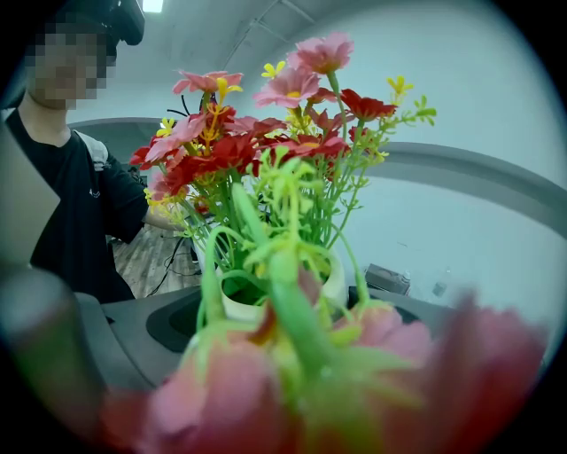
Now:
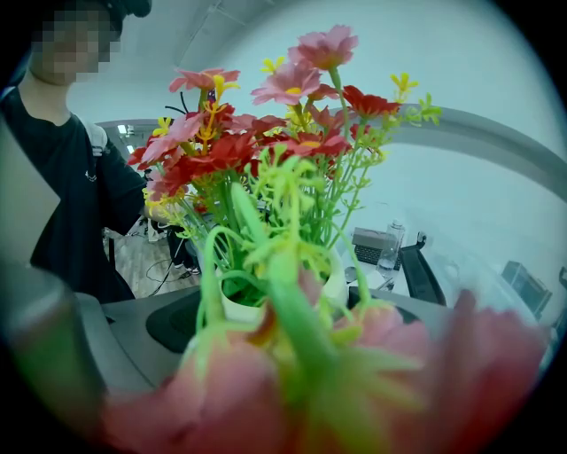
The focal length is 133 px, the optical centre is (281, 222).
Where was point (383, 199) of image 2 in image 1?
[403, 240]
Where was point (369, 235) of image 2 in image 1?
[382, 275]
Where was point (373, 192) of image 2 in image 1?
[394, 232]
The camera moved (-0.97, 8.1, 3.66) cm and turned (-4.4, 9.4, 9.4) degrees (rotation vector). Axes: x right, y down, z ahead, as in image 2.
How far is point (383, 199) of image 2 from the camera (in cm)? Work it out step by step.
In image 1: (403, 240)
Lens distortion: too large to triangulate
Depth ≈ 65.8 cm
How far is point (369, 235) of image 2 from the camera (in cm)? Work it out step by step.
In image 1: (382, 275)
Lens distortion: too large to triangulate
Depth ≈ 66.1 cm
